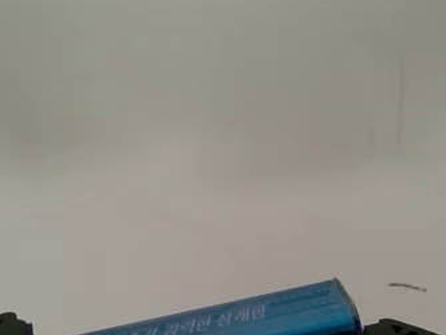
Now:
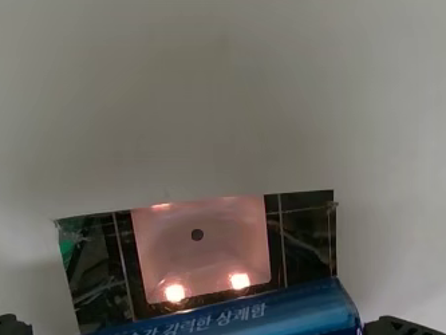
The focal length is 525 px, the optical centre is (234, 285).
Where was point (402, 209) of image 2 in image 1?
out of view
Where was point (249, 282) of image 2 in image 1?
out of view
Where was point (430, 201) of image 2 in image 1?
out of view
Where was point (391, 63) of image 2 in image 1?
out of view
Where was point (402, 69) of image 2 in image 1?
out of view
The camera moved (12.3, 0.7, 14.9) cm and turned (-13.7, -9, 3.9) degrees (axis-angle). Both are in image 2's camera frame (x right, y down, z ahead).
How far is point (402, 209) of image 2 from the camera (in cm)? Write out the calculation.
Match in image 1: out of view, so can't triangulate
Depth: about 12.8 cm
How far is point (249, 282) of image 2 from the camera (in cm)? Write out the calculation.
Match in image 1: out of view, so can't triangulate
Depth: about 13.4 cm
